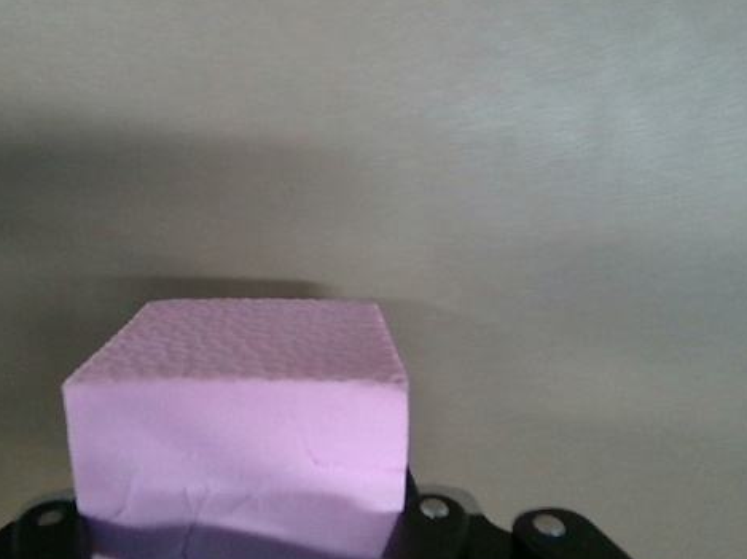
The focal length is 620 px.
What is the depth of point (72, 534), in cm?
10.6
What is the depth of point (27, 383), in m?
0.20
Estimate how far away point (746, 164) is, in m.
0.18
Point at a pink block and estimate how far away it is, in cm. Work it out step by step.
Location: (252, 418)
Edge pixels: (68, 419), (407, 431)
Size in pixels = √((407 - 68)² + (431 - 419)²) = 339 px
Actual size ≈ 5.7 cm
Depth = focal length · actual size / size in pixels = 620 · 5.7 / 339 = 10.4 cm
